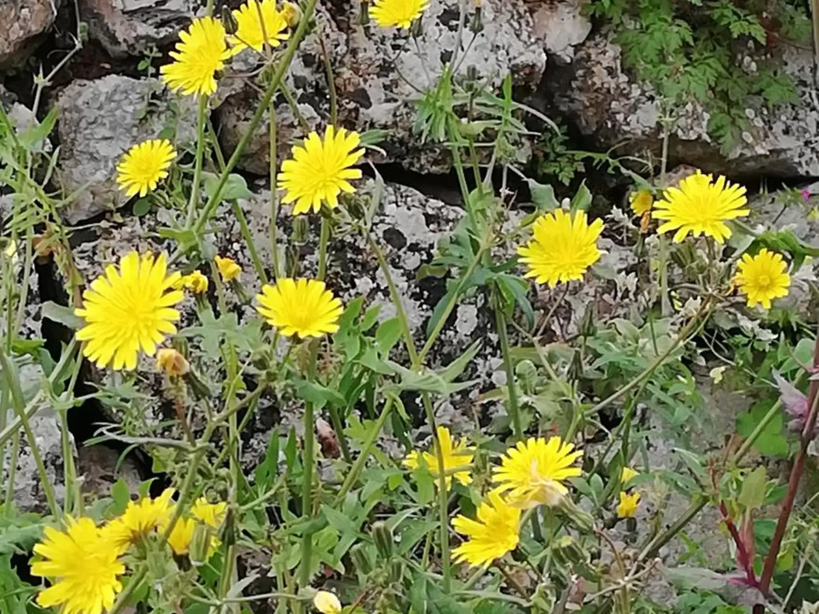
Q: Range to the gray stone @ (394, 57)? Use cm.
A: 127.3 centimeters
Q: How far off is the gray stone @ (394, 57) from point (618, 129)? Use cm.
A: 17.2 centimeters
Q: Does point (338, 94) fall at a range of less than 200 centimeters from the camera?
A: yes
